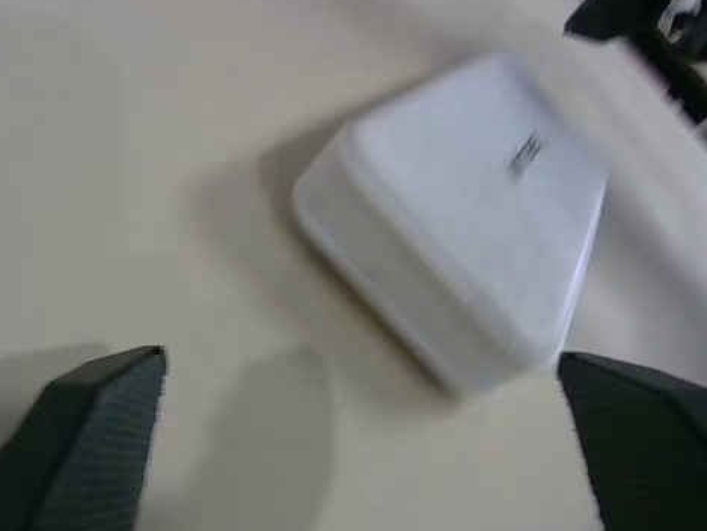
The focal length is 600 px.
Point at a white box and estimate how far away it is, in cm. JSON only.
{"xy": [451, 201], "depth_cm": 15.2}
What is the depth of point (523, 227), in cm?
16.8
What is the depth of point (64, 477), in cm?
6.3
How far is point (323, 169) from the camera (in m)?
0.145
